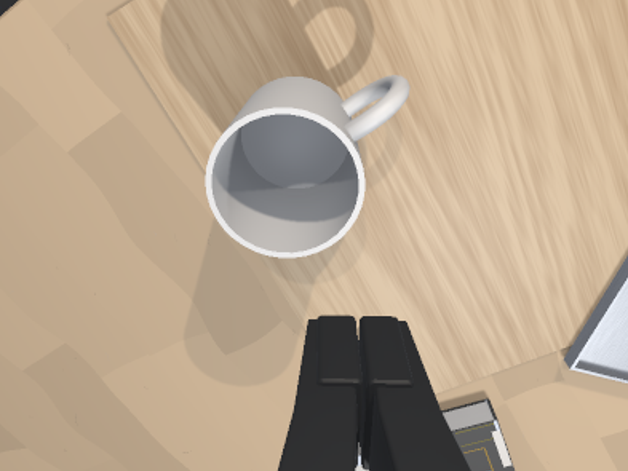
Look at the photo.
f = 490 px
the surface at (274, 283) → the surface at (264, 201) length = 94 mm
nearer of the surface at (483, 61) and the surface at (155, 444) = The surface at (483, 61)
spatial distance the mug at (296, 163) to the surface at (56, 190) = 172 mm
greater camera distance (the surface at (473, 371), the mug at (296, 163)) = The surface at (473, 371)
